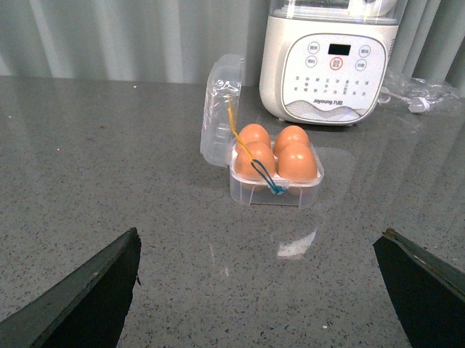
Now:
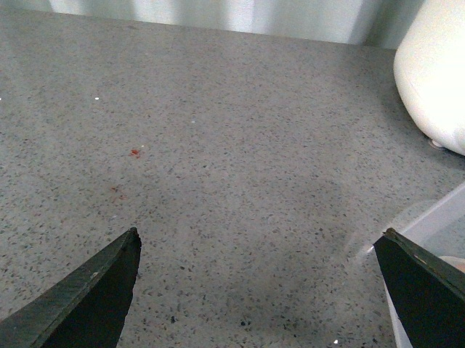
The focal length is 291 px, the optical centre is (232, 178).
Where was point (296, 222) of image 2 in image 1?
[188, 146]
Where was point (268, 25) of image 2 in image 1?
[194, 76]
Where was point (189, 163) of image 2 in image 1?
[133, 130]
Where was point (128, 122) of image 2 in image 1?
[99, 117]
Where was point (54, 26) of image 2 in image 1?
[53, 81]
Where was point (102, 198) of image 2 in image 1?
[81, 141]
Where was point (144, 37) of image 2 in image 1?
[113, 85]
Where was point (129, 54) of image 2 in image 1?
[102, 92]
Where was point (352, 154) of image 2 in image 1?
hidden
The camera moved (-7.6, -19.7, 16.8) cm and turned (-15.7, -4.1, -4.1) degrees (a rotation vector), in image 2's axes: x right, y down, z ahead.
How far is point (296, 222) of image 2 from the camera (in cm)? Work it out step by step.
Match in image 1: (188, 146)
Lens distortion: small
With the camera's turn undone = (188, 146) rotated by (15.7, 4.1, 4.1) degrees = (212, 59)
Parallax in y = 59 - 222 = -163 px
Pixels from centre = 59 - 178 = -119 px
Depth = (focal length · move down - pixels from centre · move ahead) / parallax = (291 · (-19.7) - (-119) · 16.8) / (-163) = (-5732.7 - (-1999.2)) / (-163) = -3733.5 / (-163) = 22.9 cm
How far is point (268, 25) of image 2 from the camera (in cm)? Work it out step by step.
Match in image 1: (194, 76)
Lens distortion: small
With the camera's turn undone = (194, 76) rotated by (15.7, 4.1, 4.1) degrees = (223, -27)
Parallax in y = -27 - 25 = -52 px
Pixels from centre = -27 - 178 = -205 px
Depth = (focal length · move down - pixels from centre · move ahead) / parallax = (291 · (-19.7) - (-205) · 16.8) / (-52) = (-5732.7 - (-3444)) / (-52) = -2288.7 / (-52) = 44.0 cm
